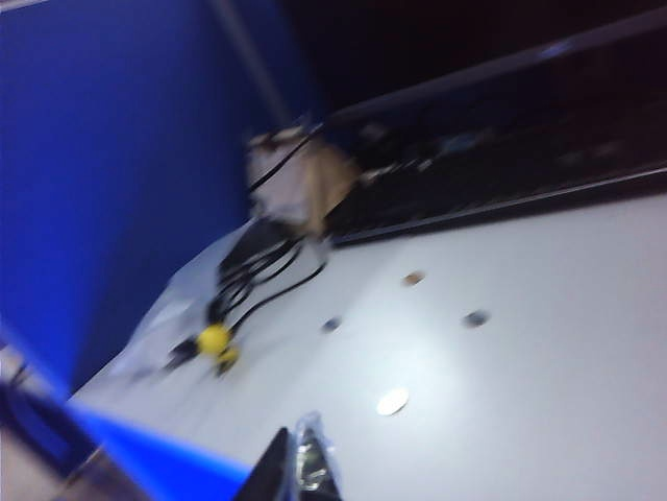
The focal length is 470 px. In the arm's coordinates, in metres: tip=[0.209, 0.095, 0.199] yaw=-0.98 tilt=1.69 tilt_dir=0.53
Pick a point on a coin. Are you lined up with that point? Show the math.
Coin: pixel (415, 278)
Where the gripper would land if it went straight down: below the picture
Error right in the picture ≈ 0.012 m
Error up in the picture ≈ 0.368 m
Picture right, in the arm's axes = (cos(yaw), sin(yaw)) = (cos(-0.98), sin(-0.98)) = (0.557, -0.830)
Picture up, in the arm's axes = (-sin(yaw), cos(yaw)) = (0.830, 0.557)
Move = error right × picture right + error up × picture up = 0.012 × (0.557, -0.830) + 0.368 × (0.830, 0.557) = (0.312, 0.195) m
Target = tip + move = (0.209, 0.095) + (0.312, 0.195) = (0.521, 0.290) m
Length of the move = √(0.312² + 0.195²) = 0.368 m
Lined up (within 0.02 m)? 0.368 ≥ 0.02, so no
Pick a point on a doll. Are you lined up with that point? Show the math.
Doll: pixel (214, 339)
Where the gripper would land if it went straight down: below the picture
Error right in the picture ≈ -0.197 m
Error up in the picture ≈ 0.327 m
Picture right, in the arm's axes = (cos(yaw), sin(yaw)) = (cos(-0.98), sin(-0.98)) = (0.557, -0.830)
Picture up, in the arm's axes = (-sin(yaw), cos(yaw)) = (0.830, 0.557)
Move = error right × picture right + error up × picture up = -0.197 × (0.557, -0.830) + 0.327 × (0.830, 0.557) = (0.162, 0.346) m
Target = tip + move = (0.209, 0.095) + (0.162, 0.346) = (0.371, 0.441) m
Length of the move = √(0.162² + 0.346²) = 0.382 m
Lined up (within 0.02 m)? 0.382 ≥ 0.02, so no
